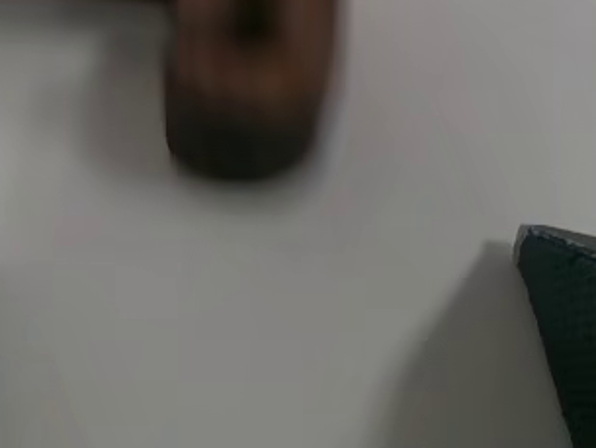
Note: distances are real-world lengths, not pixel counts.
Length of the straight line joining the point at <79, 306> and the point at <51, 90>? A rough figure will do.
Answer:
~4 cm
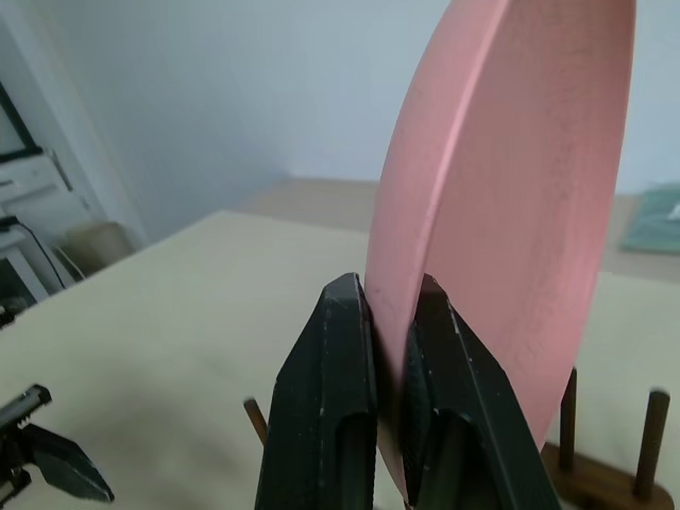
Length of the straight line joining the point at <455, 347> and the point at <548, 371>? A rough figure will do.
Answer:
~15 cm
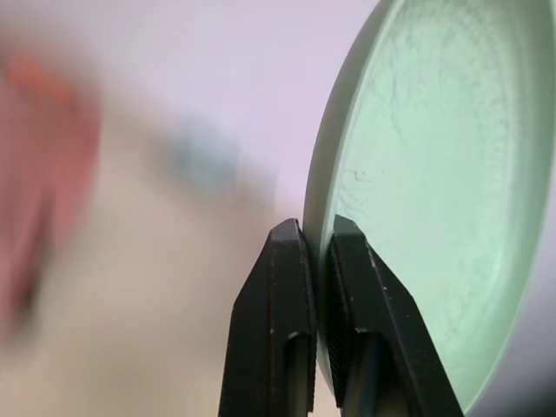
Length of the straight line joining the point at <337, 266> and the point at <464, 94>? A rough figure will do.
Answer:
~12 cm
